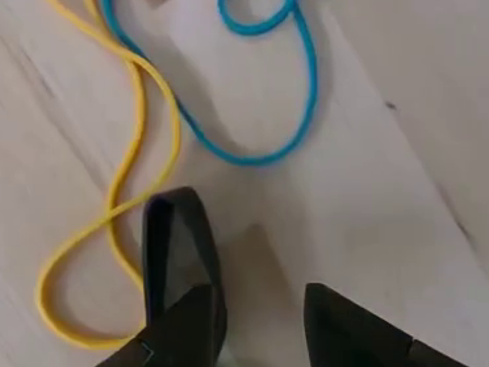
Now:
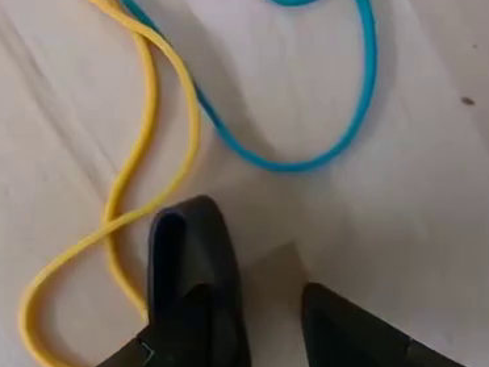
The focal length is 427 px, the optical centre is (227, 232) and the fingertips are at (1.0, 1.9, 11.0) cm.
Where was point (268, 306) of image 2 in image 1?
[244, 277]
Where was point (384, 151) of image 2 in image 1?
[327, 147]
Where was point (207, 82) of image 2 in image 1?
[186, 97]
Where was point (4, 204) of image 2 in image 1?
[22, 199]
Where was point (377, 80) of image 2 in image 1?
[319, 92]
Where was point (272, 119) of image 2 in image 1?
[237, 123]
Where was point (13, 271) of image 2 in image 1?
[31, 256]
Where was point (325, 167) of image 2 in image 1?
[281, 161]
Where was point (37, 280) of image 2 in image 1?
[51, 263]
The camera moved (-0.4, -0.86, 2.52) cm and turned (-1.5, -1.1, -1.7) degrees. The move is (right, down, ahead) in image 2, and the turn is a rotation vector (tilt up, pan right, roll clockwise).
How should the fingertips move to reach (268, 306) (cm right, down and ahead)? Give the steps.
In image 1: (244, 277)
Lens distortion: small
With the camera's turn undone = (244, 277) rotated by (1.5, 1.1, 1.7) degrees = (251, 266)
Parallax in y = 266 - 306 = -40 px
Pixels from centre = 266 - 232 = 34 px
Depth = (focal length · move down - pixels from centre · move ahead) / parallax = (427 · (-0.86) - 34 · 2.52) / (-40) = (-367.22 - 85.68) / (-40) = -452.9 / (-40) = 11.3 cm
Right of the camera = (x - centre x) · depth / focal length = (268 - 227) · 11.3 / 427 = 1.1 cm
Down from the camera = (y - centre y) · depth / focal length = (306 - 232) · 11.3 / 427 = 2.0 cm
From the fingertips = (right, down, depth) - fingertips = (1.1, 2.0, 11.3) - (1.0, 1.9, 11.0) = (0.1, 0.1, 0.3) cm
Would the fingertips close on that exact spot? yes
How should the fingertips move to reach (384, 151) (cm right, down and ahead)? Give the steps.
In image 1: (327, 147)
Lens distortion: small
With the camera's turn undone = (327, 147) rotated by (1.5, 1.1, 1.7) degrees = (339, 138)
Parallax in x = 339 - 384 = -45 px
Pixels from centre = 339 - 227 = 112 px
Depth = (focal length · move right - pixels from centre · move ahead) / parallax = (427 · (-0.4) - 112 · 2.52) / (-45) = (-170.8 - 282.24) / (-45) = -453.04 / (-45) = 10.1 cm
Right of the camera = (x - centre x) · depth / focal length = (384 - 227) · 10.1 / 427 = 3.7 cm
Down from the camera = (y - centre y) · depth / focal length = (151 - 232) · 10.1 / 427 = -1.9 cm
From the fingertips = (right, down, depth) - fingertips = (3.7, -1.9, 10.1) - (1.0, 1.9, 11.0) = (2.7, -3.8, -0.9) cm
Would the fingertips close on that exact spot? no
